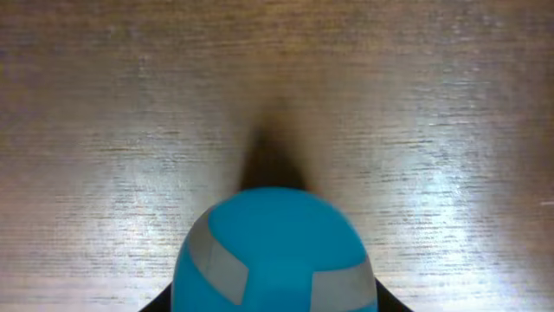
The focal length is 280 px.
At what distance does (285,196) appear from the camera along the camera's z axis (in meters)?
0.070

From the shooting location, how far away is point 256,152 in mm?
90

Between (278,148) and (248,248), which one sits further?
(278,148)

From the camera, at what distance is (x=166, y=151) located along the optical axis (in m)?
0.092

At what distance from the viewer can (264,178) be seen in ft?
0.308

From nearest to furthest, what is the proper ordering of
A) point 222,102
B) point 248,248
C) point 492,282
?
point 248,248 → point 222,102 → point 492,282

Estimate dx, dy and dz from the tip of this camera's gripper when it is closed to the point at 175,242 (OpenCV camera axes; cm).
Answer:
(-4.0, 0.0, 1.6)

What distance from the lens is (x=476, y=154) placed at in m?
0.086

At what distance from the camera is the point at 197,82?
8.1cm

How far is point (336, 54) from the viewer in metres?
0.075

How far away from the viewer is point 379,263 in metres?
0.109

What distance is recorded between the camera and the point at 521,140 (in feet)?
0.272

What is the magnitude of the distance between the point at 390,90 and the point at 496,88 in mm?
29

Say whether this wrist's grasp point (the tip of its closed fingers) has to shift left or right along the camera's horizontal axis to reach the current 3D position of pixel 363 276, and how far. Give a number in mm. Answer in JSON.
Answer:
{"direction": "right", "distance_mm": 20}

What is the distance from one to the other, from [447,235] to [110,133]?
0.121m

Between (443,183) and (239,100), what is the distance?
2.77 inches

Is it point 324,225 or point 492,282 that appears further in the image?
point 492,282

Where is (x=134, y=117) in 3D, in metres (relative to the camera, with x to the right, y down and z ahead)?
(-0.045, -0.012, 0.087)

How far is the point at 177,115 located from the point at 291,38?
0.041 m

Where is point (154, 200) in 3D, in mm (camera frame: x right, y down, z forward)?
(-45, 16, 102)

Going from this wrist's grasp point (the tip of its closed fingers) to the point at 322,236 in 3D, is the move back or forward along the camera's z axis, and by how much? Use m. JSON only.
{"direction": "back", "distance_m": 0.032}

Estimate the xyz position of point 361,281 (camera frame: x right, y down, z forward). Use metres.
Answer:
(0.018, 0.027, 0.062)

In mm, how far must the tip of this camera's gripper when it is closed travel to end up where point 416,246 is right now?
53

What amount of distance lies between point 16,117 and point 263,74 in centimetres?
8.2

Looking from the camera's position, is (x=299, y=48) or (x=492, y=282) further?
(x=492, y=282)

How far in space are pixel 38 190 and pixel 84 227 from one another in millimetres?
21

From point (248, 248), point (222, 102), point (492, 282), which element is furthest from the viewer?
point (492, 282)
